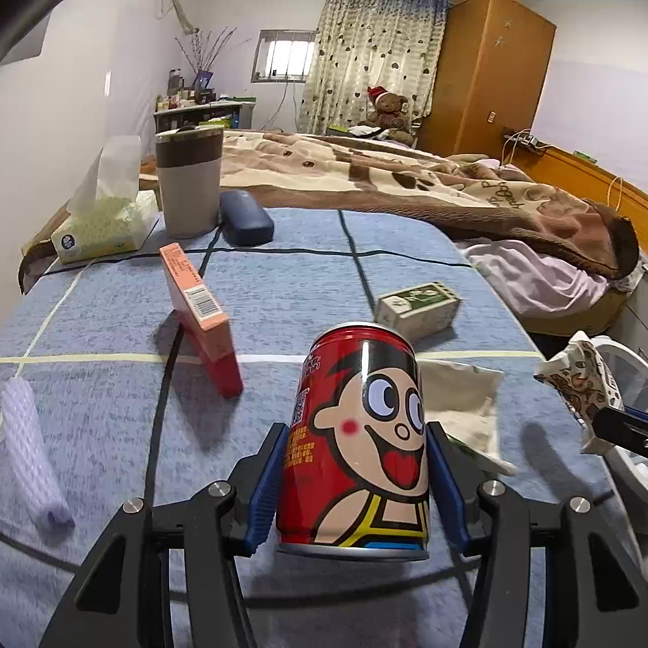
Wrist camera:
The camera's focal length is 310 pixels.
The real-world width of the red cartoon can is close to 46 mm.
Looking at the small box @ (417, 311) and the red cartoon can, the one further back is the small box.
The distance from the red cartoon can @ (354, 484) to the small box @ (417, 311) is 169 mm.
